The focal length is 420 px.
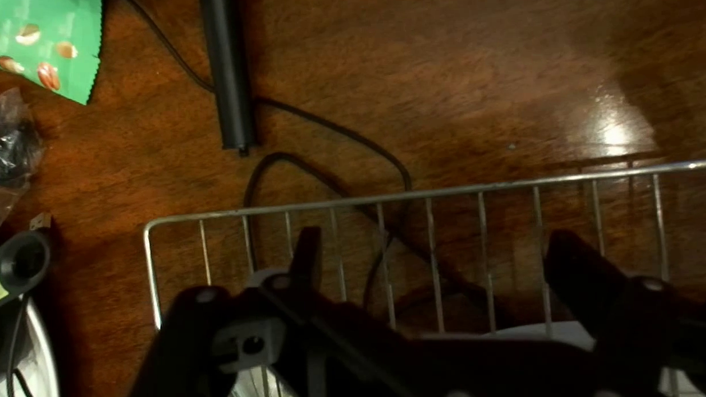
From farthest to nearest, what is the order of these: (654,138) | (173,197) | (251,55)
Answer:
(173,197) > (251,55) > (654,138)

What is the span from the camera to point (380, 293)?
0.222 metres

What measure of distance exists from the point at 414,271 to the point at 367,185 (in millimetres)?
51

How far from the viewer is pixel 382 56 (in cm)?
20.5

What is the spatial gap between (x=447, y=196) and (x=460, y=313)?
60 mm

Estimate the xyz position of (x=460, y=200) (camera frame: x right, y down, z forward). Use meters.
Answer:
(0.053, 0.001, 0.208)

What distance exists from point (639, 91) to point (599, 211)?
0.055m

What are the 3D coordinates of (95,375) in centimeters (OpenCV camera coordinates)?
(-16.1, 11.1, 26.3)

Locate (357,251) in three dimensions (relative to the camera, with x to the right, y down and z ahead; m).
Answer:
(0.002, 0.028, 0.221)

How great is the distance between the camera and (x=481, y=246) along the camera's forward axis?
0.209 metres

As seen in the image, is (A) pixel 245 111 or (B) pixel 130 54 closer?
(A) pixel 245 111

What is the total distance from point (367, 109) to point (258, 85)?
0.193 ft

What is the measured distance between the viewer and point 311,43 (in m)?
0.210

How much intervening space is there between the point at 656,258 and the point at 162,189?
25.3 centimetres

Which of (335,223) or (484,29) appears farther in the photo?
(335,223)

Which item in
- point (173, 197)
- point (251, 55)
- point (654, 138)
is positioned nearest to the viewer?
point (654, 138)

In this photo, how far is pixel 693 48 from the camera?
0.178m

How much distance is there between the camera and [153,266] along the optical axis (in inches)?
9.61

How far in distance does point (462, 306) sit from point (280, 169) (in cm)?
11.8

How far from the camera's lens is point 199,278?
24.0 cm

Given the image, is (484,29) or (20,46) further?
(20,46)

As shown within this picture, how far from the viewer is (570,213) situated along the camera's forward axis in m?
0.199

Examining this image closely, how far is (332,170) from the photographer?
0.218 meters
